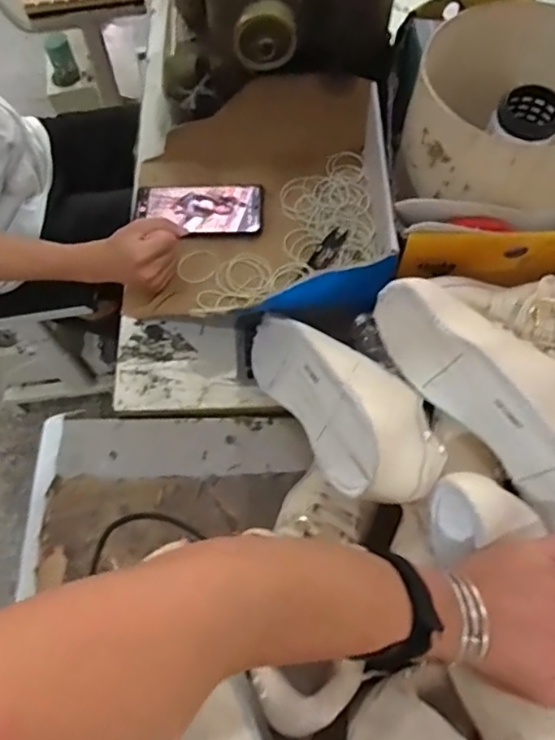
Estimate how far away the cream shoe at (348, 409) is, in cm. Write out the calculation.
Opposite edges: (272, 316), (407, 502)
True size across the view ≈ 20.7 cm
Size in the image = √((407 - 272)² + (502 - 316)²) = 230 px
Focal length ≈ 560 px
Distance from the camera = focal length × true size / size in the image = 560 × 20.7 / 230 = 50.4 cm
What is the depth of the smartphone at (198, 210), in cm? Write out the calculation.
Opposite edges: (134, 210), (262, 210)
True size across the view ≈ 16.2 cm
Size in the image = 262 - 134 = 128 px
Distance from the camera = focal length × true size / size in the image = 560 × 16.2 / 128 = 70.9 cm
